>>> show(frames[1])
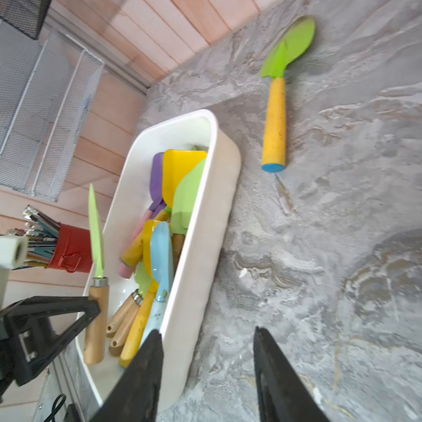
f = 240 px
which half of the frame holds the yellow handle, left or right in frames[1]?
right
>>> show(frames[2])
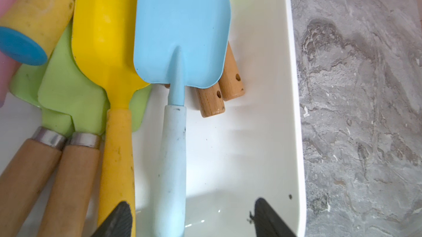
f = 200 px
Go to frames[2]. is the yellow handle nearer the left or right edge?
left
